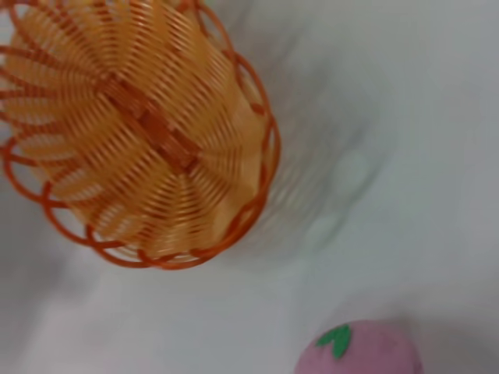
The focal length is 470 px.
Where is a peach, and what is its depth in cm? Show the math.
Location: (366, 354)
Edge pixels: (307, 347), (416, 347)
Span in pixels = 416 - 307 = 109 px
Actual span ≈ 4.2 cm
Depth = focal length · actual span / span in pixels = 470 · 4.2 / 109 = 18.1 cm
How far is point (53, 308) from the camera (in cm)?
26.6
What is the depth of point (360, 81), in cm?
23.4
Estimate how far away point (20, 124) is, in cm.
25.3
